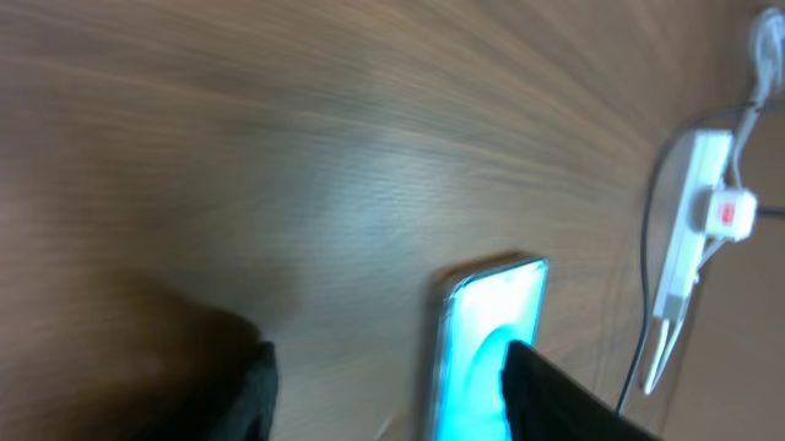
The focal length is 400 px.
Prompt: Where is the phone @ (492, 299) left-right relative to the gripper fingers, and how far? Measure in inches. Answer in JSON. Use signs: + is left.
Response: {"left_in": -1.5}

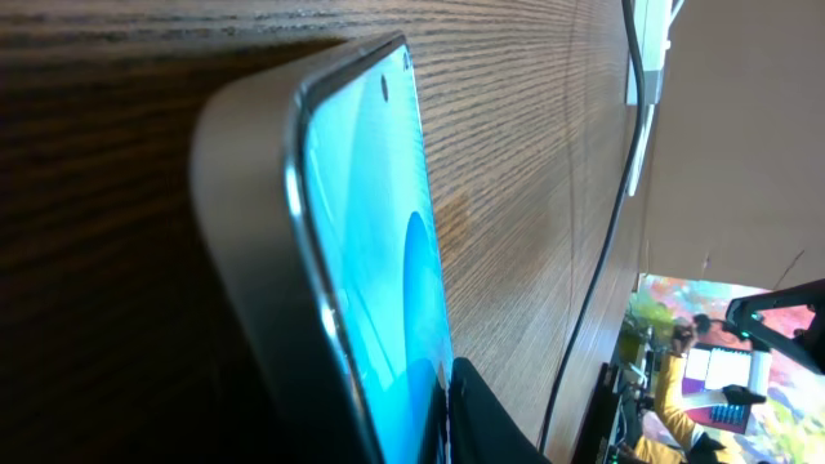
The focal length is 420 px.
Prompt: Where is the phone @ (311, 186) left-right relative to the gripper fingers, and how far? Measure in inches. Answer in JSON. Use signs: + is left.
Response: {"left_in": 0.4}

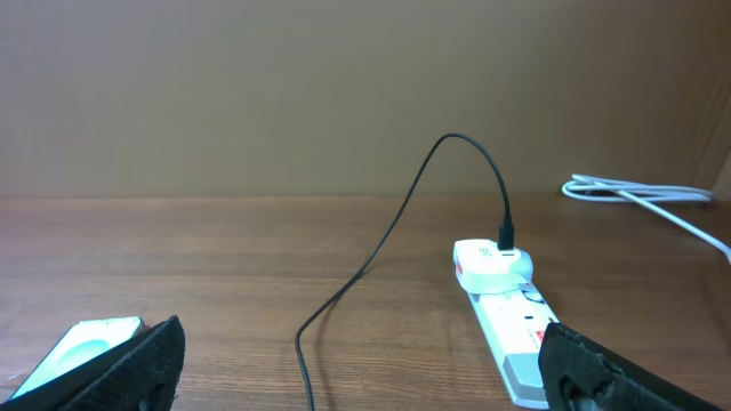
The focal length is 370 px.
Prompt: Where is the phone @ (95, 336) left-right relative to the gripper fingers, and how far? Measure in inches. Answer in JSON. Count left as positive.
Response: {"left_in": 9.9}

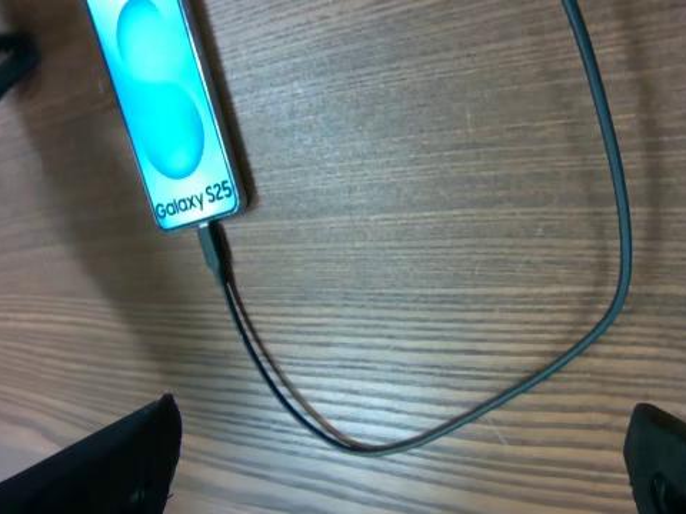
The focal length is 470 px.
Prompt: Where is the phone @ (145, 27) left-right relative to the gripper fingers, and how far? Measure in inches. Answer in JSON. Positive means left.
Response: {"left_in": 5.3}

